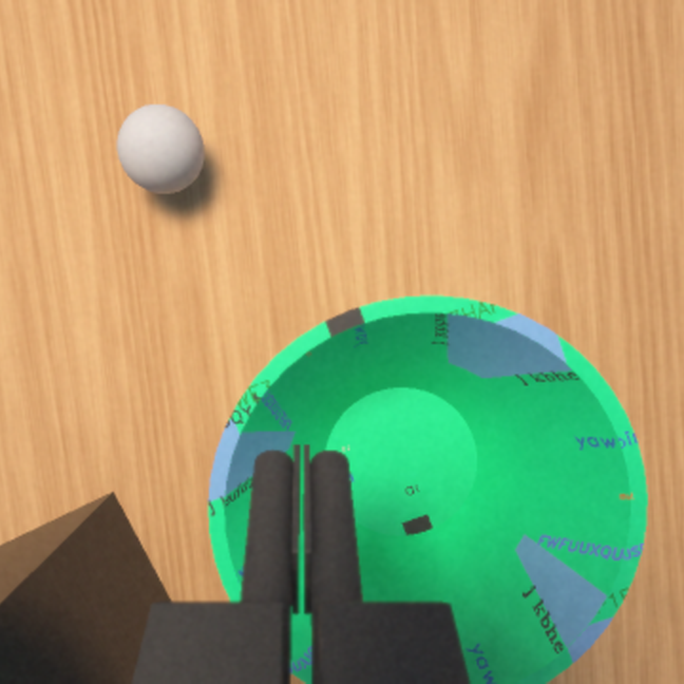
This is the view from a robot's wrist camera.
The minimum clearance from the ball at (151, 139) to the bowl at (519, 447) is 6.7 cm.
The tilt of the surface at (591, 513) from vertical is 31°.
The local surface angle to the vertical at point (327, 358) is 31°.
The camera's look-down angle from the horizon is 84°.
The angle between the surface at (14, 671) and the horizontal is 90°.
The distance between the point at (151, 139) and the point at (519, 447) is 14.8 cm.
